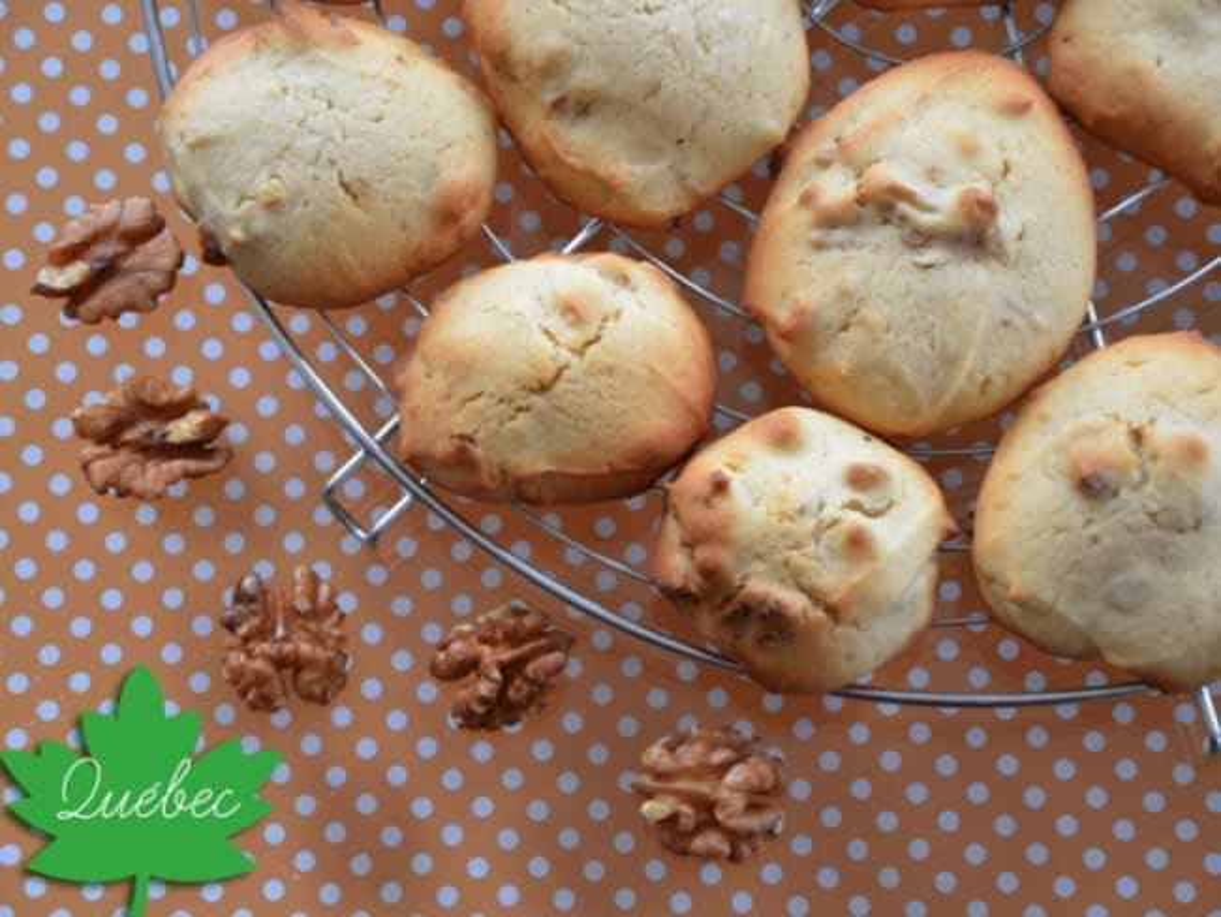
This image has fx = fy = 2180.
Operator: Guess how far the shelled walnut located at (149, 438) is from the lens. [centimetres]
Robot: It's about 45.9 centimetres away.
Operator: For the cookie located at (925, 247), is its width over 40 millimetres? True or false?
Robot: true
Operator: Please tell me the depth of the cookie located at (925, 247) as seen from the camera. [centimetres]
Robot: About 41.7 centimetres from the camera.
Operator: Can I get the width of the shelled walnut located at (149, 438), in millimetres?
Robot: My estimate is 30 millimetres.
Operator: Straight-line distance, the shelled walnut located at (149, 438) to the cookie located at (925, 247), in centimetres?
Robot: 16.7 centimetres
